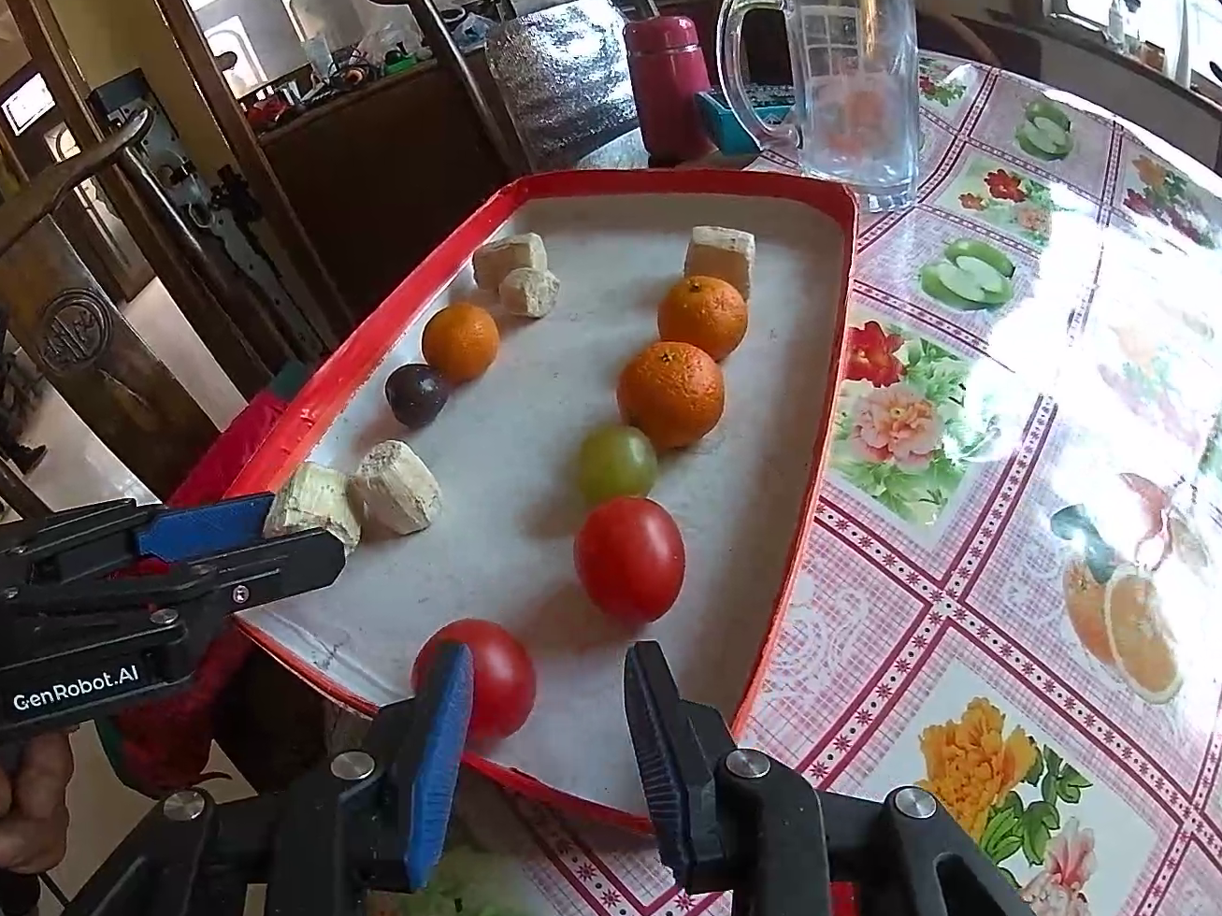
1. If a photographer sorted just the red tomato seen at <629, 545> and the pale cut chunk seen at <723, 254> into near and far layers, would the red tomato seen at <629, 545> go in the foreground or the background?
[A] the background [B] the foreground
[B] the foreground
2. After exchanging the positions of the pale cut chunk and the red tomato seen at <629, 545>, would the camera see the red tomato seen at <629, 545> as the more distant of the two?
[A] yes [B] no
[A] yes
